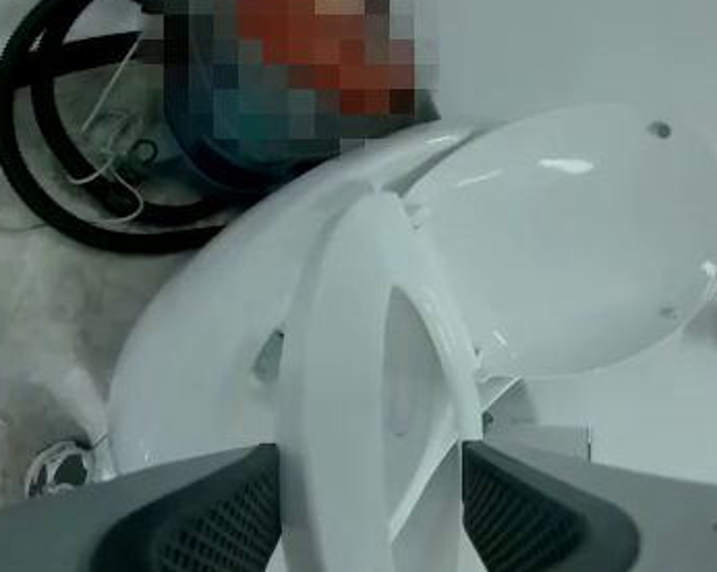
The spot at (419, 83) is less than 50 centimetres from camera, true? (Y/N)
N
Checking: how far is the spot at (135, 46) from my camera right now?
Its depth is about 38.7 centimetres.
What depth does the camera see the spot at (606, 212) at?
Roughly 30.9 centimetres.
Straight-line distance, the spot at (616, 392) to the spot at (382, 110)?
approx 102.0 centimetres
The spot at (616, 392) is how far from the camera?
Around 76.3 centimetres.
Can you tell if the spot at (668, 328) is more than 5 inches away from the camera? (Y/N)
Y
